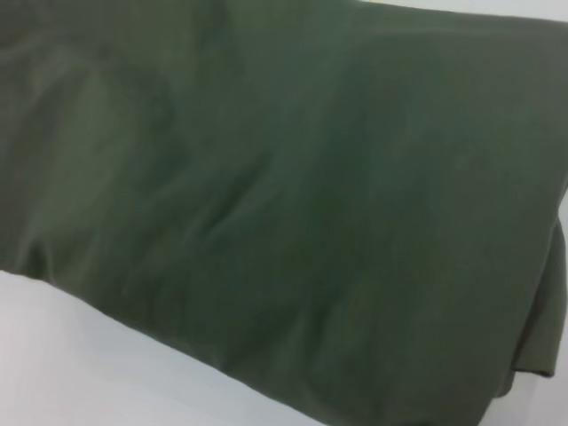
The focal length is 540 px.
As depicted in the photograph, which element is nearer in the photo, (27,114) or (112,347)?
(112,347)

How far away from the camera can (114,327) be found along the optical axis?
250 millimetres

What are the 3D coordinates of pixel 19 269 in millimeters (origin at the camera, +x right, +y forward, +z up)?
(-130, 262, -26)

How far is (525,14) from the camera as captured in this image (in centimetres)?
29.5

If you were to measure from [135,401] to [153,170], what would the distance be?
0.108m

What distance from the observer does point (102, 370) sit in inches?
9.46

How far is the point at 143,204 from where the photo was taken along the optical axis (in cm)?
25.5

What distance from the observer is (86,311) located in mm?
257

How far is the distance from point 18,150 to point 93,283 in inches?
4.15

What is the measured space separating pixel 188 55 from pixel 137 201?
3.94 inches

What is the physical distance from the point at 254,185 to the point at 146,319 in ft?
0.253

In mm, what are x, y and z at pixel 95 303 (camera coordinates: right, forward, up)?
(-87, 242, -40)

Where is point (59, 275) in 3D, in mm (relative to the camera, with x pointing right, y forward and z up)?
(-107, 254, -29)

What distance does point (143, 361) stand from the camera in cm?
23.9

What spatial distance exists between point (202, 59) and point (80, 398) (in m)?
0.187

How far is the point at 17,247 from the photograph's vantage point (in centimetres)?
26.7

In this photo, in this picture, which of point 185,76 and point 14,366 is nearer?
point 14,366

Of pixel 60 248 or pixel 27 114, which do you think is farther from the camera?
pixel 27 114

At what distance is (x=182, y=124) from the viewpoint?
0.284m

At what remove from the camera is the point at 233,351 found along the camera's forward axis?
22.2 centimetres

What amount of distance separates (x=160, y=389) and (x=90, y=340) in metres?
0.044
